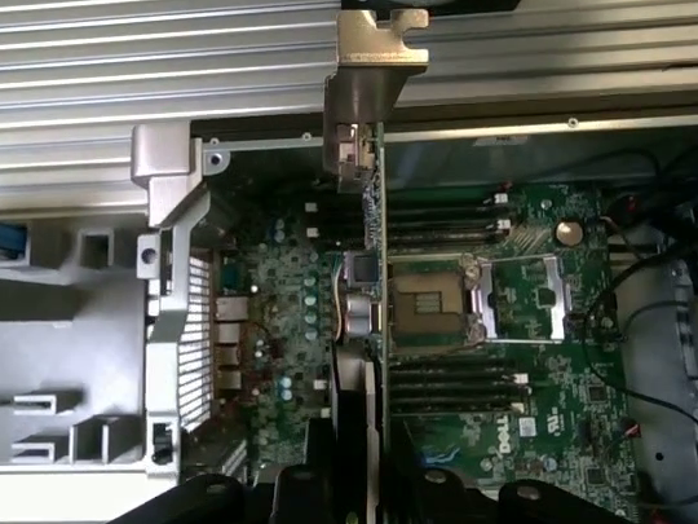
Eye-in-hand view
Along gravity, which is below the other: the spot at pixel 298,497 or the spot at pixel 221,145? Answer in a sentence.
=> Of the spot at pixel 298,497 and the spot at pixel 221,145, the spot at pixel 221,145 is lower.
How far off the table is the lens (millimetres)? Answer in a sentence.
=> The lens's height over the table is 422 mm.
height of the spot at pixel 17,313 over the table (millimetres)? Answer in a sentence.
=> Relative to the table, the height of the spot at pixel 17,313 is 78 mm.
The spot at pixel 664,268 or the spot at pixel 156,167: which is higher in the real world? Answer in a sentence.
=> Of the spot at pixel 664,268 and the spot at pixel 156,167, the spot at pixel 156,167 is higher.
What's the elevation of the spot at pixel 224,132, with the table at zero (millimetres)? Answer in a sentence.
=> Measured up from the table, the spot at pixel 224,132 is at 167 mm.
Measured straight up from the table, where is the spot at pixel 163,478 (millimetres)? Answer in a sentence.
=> Measured up from the table, the spot at pixel 163,478 is at 162 mm.
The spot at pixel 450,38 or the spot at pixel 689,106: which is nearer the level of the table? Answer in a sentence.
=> The one that's lower is the spot at pixel 450,38.
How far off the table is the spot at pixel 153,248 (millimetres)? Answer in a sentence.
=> Measured up from the table, the spot at pixel 153,248 is at 151 mm.
